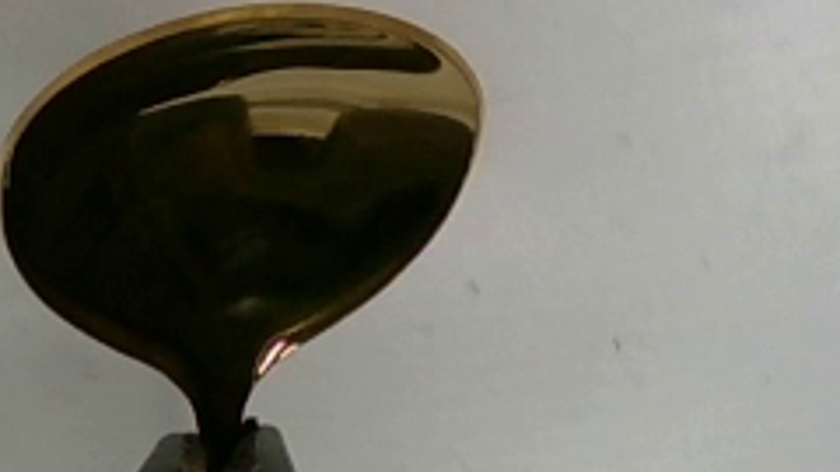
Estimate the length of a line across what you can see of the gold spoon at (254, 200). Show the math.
Actual span ≈ 3.7 cm
Endpoints: (92, 57), (367, 299)
Apparent span = √((367 − 92)² + (299 − 57)²) = 366 px
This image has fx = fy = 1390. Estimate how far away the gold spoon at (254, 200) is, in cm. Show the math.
Depth = focal length × actual span / apparent span = 1390 × 3.7 / 366 = 14.1 cm
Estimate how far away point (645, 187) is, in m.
0.18
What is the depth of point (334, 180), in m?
0.14
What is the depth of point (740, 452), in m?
0.20
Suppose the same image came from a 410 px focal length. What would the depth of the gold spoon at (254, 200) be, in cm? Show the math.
Depth = focal length × actual span / apparent span = 410 × 3.7 / 366 = 4.1 cm
